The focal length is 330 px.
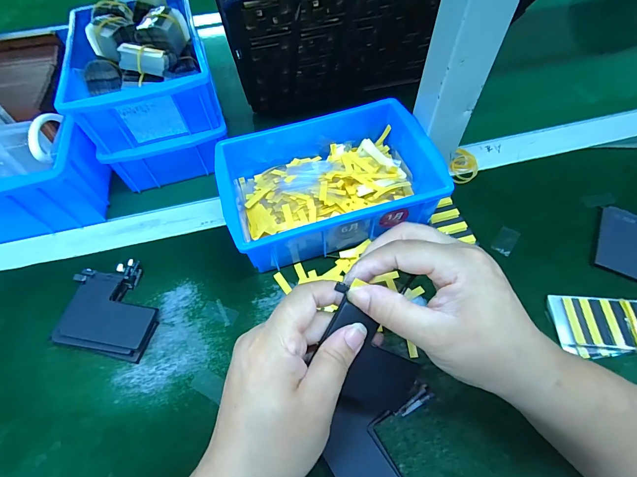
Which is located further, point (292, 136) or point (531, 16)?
point (531, 16)

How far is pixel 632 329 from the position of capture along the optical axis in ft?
0.906

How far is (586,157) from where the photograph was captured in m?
0.399

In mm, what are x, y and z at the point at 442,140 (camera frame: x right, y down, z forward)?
(122, -97, 327)

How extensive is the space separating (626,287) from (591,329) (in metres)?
0.065

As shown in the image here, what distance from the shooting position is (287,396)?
0.159 metres

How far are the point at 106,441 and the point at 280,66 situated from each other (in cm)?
38.0

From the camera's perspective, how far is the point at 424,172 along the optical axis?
32.3 centimetres

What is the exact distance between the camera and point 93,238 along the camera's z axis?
0.359 metres

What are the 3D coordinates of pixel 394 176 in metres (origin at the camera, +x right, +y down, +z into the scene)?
(0.079, -0.064, 0.344)

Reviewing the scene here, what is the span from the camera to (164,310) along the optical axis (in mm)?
309

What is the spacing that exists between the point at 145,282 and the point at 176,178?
0.130 m

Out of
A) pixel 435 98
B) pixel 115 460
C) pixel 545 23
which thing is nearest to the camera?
pixel 115 460

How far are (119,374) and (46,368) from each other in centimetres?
6.6

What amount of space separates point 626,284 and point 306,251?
0.297 m

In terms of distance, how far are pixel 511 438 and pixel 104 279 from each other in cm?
36.8

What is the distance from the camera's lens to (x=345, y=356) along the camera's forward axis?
0.187 metres

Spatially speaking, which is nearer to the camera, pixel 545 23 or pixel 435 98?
pixel 435 98

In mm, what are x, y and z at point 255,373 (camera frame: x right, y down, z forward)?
(-31, 66, 162)

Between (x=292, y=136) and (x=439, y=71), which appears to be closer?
(x=439, y=71)

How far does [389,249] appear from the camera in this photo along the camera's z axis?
19.3cm

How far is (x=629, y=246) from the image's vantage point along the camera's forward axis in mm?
317

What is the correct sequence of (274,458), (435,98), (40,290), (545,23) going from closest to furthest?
(274,458) → (435,98) → (40,290) → (545,23)
